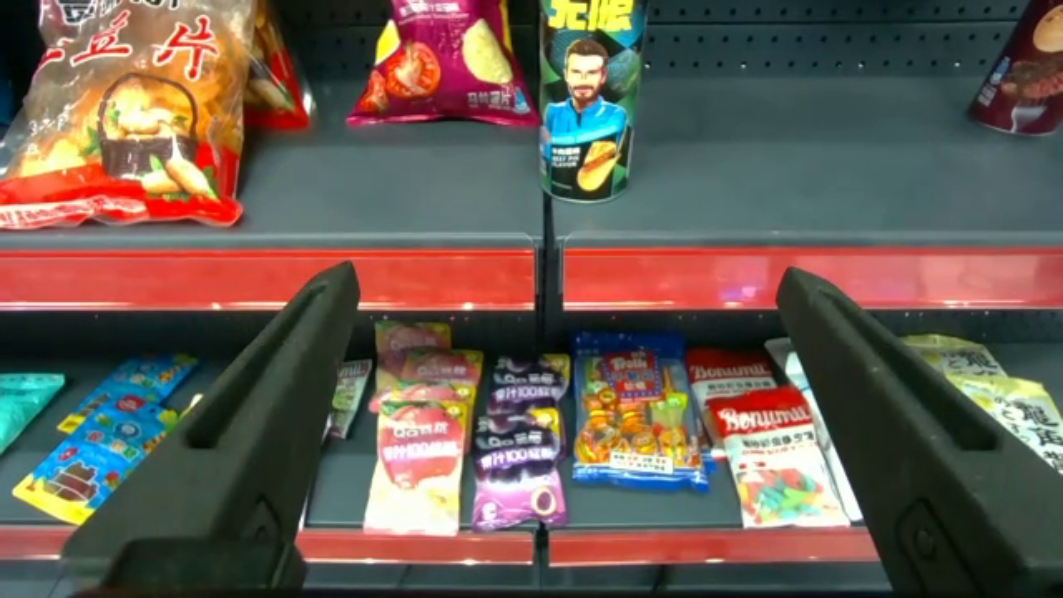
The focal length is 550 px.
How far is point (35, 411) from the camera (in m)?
0.804
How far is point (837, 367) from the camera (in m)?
0.102
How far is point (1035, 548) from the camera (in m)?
0.065
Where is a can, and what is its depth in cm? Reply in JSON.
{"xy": [592, 27], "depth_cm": 30.9}
